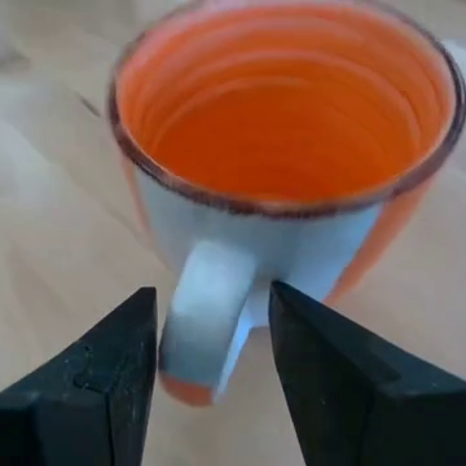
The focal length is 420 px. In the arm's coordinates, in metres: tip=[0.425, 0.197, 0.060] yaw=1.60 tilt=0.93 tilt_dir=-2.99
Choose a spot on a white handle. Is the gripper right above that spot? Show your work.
White handle: at (206, 332)
Where the gripper would land: (216, 305)
Gap right in the image ≈ -0.001 m
Gap up in the image ≈ -0.011 m
Image right, in the arm's axes = (cos(yaw), sin(yaw)) = (cos(1.60), sin(1.60)) = (-0.029, 1.000)
Image up, in the arm's axes = (-sin(yaw), cos(yaw)) = (-1.000, -0.029)
Move = gap right * image right + gap up * image up = -0.001 * (-0.029, 1.000) + (-0.011) * (-1.000, -0.029) = (0.011, -0.001) m
New position = tip + move = (0.425, 0.197) + (0.011, -0.001) = (0.436, 0.196) m
Distance to move = sqrt(0.011^2 + (-0.001)^2) = 0.011 m
Lined up (within 0.02 m)? 0.011 < 0.02, so yes
